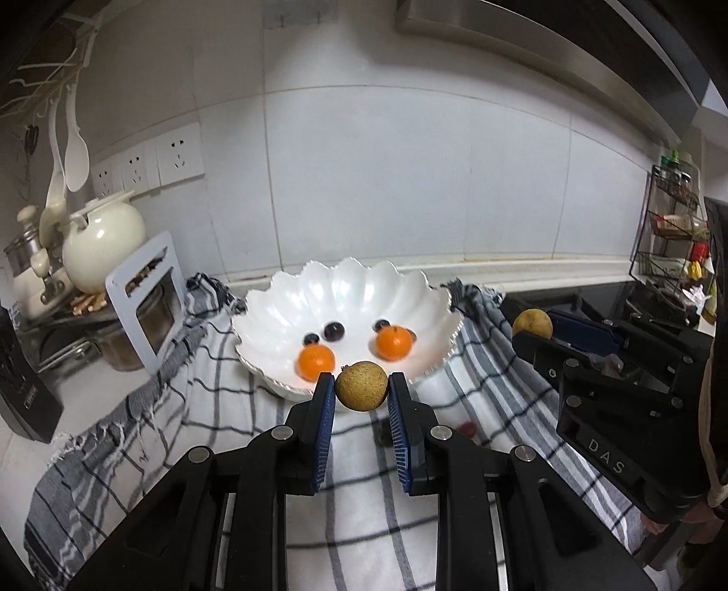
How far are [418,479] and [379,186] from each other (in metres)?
0.432

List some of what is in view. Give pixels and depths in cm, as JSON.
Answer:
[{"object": "scalloped white bowl", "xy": [345, 290], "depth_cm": 45.6}, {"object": "checked cloth", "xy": [219, 400], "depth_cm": 30.1}]

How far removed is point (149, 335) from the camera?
332 mm

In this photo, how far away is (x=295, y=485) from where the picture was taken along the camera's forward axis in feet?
0.205

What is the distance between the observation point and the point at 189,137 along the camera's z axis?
31.6cm

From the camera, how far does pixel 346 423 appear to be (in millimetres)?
281

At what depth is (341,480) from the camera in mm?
225

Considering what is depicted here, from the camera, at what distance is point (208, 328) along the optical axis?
39.3cm

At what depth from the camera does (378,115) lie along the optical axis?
13.94 inches

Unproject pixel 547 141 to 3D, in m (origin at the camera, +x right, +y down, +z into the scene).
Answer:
(0.371, -0.332, 0.387)

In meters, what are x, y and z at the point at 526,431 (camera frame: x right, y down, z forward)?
(0.175, 0.130, 0.237)

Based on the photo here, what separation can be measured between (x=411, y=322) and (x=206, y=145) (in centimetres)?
42.5

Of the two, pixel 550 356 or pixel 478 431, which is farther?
pixel 478 431

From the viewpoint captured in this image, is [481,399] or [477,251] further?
[477,251]

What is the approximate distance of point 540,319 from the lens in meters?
0.146

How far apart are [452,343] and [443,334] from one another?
0.046 metres

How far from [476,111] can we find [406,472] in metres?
0.510

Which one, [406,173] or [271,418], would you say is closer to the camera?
[271,418]
